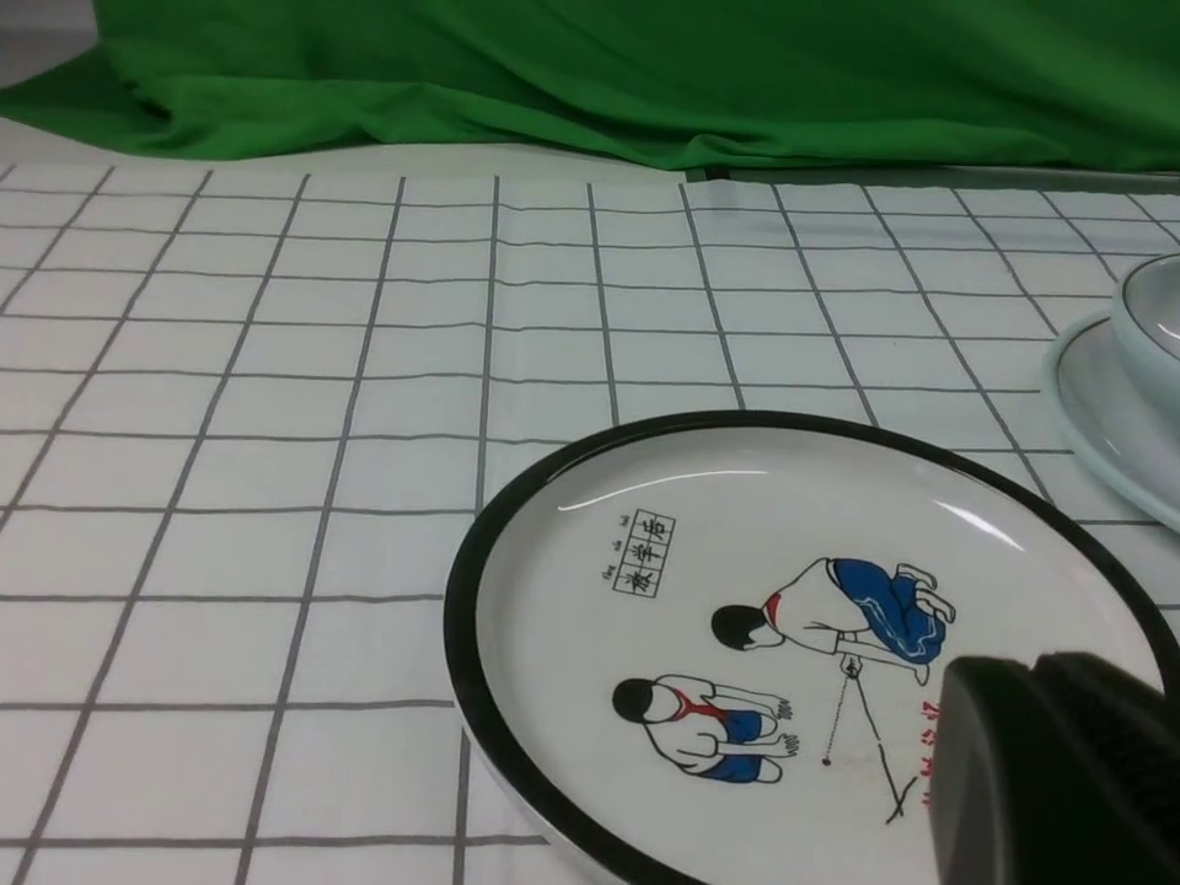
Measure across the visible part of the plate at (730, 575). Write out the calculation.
Real size ≈ 18.6 cm
Opposite edges: (445, 648), (1178, 648)
Apparent size = 1178 − 445 = 733 px
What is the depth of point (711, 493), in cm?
35.1
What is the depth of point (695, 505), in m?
0.346
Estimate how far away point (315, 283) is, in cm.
47.0
